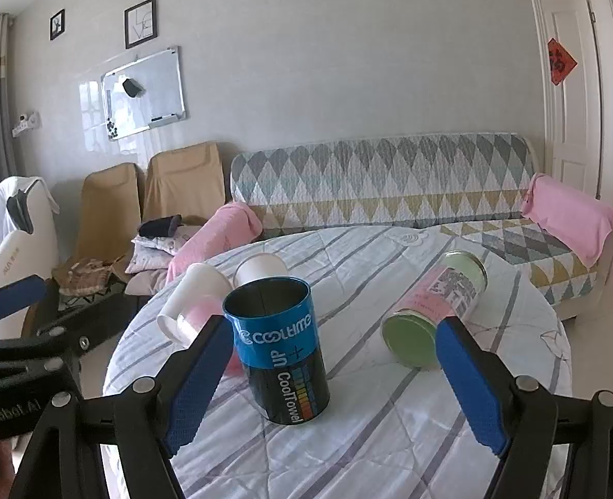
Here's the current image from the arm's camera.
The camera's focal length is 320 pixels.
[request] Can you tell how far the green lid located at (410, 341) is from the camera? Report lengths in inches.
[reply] 10.0 inches from the camera.
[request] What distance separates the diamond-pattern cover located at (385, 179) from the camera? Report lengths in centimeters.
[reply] I'd estimate 137.9 centimeters.
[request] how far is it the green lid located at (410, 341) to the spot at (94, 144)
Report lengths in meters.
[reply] Somewhere around 2.095 meters.
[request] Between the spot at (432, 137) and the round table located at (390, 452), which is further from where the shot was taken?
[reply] I'd go with the spot at (432, 137).
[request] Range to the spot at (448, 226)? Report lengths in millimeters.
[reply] Depth: 1342 millimeters.
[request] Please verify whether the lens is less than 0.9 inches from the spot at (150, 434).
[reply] no
